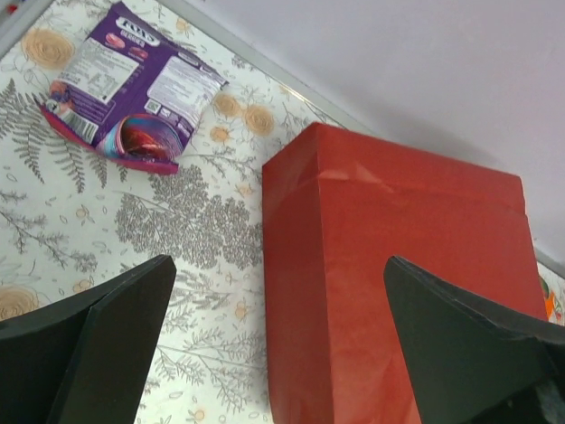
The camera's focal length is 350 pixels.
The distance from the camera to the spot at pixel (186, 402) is 31.1 cm.
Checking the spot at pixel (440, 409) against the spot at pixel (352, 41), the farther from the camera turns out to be the spot at pixel (352, 41).
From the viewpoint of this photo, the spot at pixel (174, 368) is 31.4 cm away.
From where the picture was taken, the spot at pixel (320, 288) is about 27.7 cm away.
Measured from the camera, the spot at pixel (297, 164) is 33.0 cm away.
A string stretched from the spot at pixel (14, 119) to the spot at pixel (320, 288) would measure 29.8 cm.
